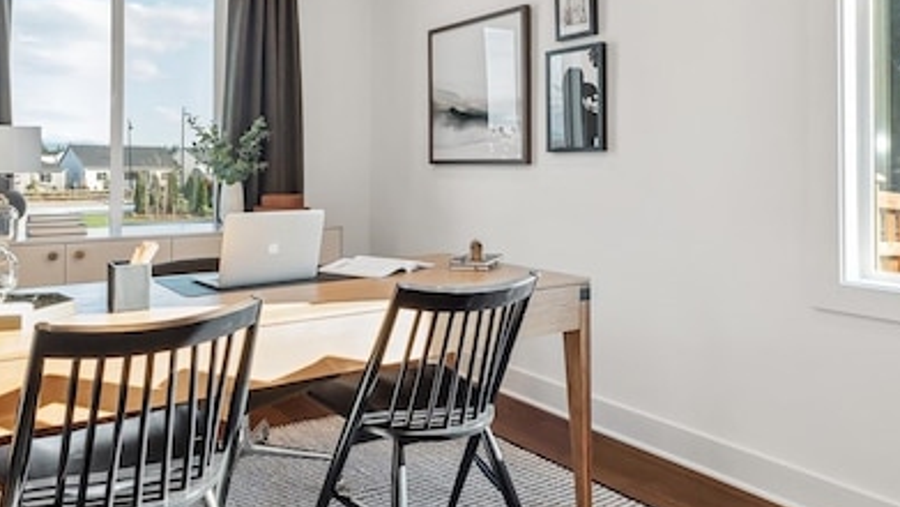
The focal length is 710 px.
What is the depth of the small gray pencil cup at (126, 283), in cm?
175.3
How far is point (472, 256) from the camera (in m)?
2.463
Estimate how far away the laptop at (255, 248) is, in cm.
215.2
